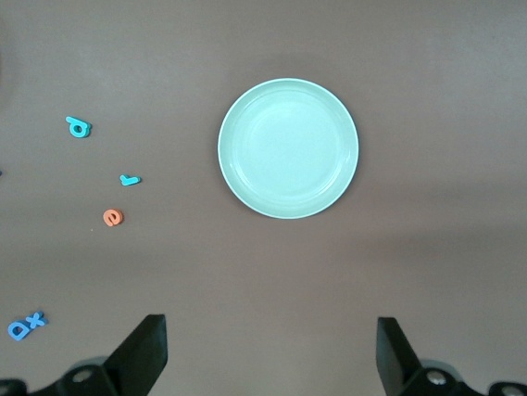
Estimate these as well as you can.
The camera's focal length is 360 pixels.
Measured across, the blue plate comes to 198 millimetres.
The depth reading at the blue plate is 525 millimetres.
